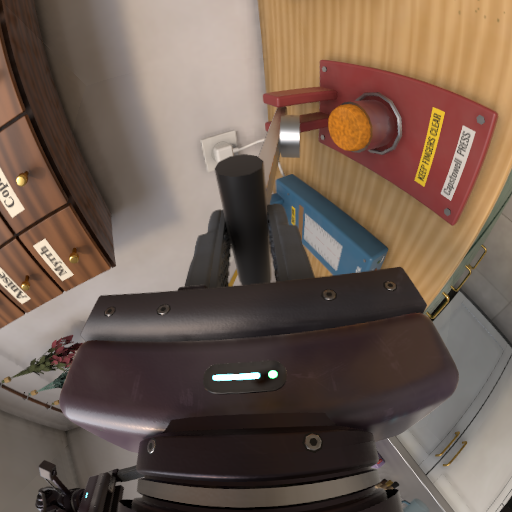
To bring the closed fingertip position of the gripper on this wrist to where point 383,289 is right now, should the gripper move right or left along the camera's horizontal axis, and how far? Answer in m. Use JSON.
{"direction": "right", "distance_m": 0.044}

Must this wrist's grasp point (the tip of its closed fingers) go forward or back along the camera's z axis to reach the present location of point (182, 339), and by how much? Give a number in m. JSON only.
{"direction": "back", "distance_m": 0.097}

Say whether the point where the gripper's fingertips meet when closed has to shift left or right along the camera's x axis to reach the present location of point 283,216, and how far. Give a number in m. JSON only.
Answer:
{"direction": "right", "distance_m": 0.020}

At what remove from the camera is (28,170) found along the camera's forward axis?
0.209m

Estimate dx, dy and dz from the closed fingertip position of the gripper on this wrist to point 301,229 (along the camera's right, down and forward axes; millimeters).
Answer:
(103, -34, 373)

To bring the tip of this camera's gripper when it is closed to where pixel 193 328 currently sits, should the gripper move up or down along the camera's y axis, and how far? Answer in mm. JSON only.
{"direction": "down", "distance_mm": 43}

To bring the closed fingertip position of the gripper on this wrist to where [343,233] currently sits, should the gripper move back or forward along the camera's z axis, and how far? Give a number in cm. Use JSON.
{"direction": "forward", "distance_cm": 24.9}

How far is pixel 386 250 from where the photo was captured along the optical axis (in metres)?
0.379

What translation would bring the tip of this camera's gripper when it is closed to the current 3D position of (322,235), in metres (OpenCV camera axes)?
(0.132, -0.016, 0.307)

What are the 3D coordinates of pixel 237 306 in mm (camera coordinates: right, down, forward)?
(-5, 15, 72)

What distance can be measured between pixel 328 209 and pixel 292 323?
1.392ft

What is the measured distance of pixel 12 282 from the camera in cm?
27.1

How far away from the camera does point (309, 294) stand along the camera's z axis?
2.86 inches

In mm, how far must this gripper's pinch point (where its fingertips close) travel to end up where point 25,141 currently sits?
293

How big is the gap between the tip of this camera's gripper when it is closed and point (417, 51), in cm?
28.2

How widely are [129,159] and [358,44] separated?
18.10 inches

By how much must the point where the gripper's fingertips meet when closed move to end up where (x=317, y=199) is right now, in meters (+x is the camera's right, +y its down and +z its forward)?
(0.127, -0.088, 0.317)

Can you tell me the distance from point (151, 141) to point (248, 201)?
0.440m

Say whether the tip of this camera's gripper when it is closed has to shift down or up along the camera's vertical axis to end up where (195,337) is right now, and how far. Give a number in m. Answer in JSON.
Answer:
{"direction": "down", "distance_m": 0.045}

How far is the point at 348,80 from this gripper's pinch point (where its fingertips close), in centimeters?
28.2
